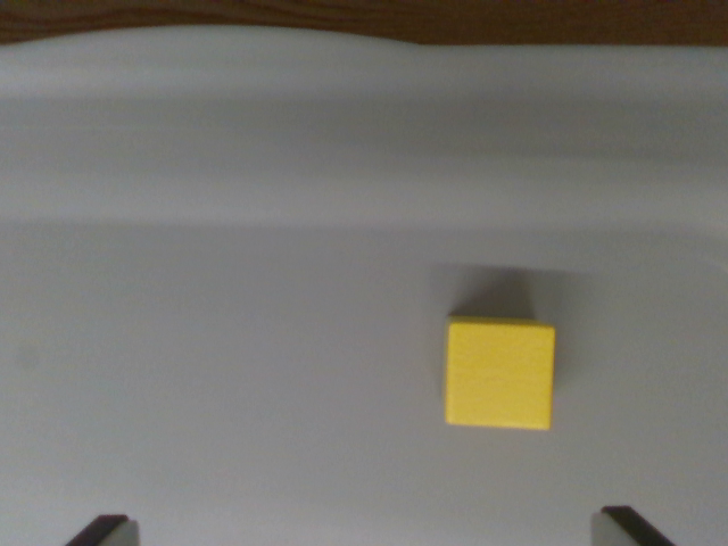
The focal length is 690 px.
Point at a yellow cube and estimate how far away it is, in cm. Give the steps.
Position in the image: (498, 380)
Endpoints: (496, 426), (502, 320)
Size in the image = sqrt((502 - 496)^2 + (426 - 320)^2) = 106 px
Actual size ≈ 4.5 cm
Depth = focal length * actual size / size in the image = 690 * 4.5 / 106 = 29.3 cm
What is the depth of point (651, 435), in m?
0.333
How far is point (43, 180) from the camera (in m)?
0.340
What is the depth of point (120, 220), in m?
0.341
